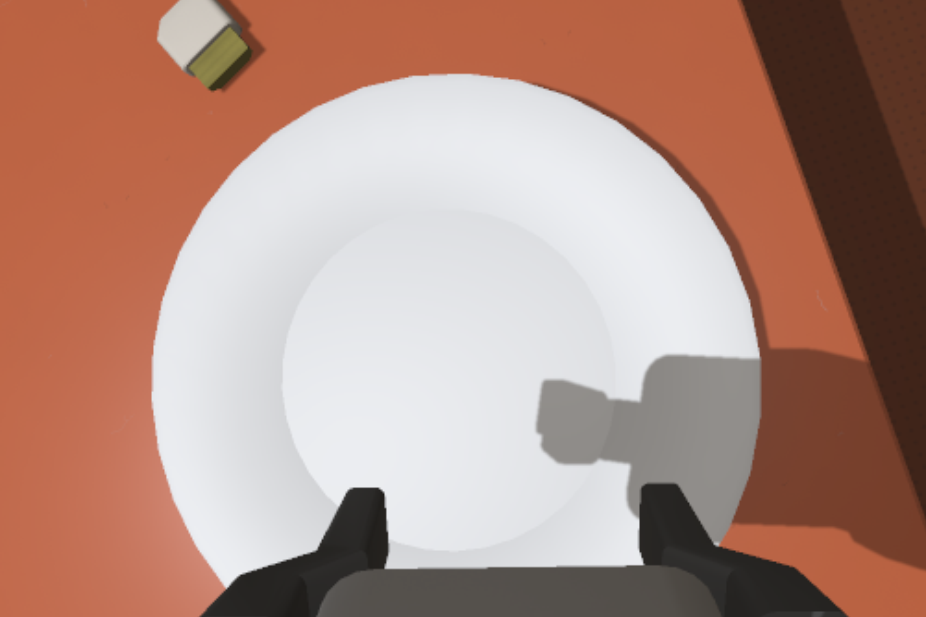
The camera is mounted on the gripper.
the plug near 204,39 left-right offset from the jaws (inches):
4.8 left
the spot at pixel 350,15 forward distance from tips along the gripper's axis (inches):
6.3
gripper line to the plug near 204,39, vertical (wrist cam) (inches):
4.8 up
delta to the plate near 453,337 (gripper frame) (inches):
0.8 left, 0.4 up and 4.3 forward
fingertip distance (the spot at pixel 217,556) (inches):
6.1
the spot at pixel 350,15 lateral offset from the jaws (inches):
2.5 left
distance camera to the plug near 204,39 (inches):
11.5
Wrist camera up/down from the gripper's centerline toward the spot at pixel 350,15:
up
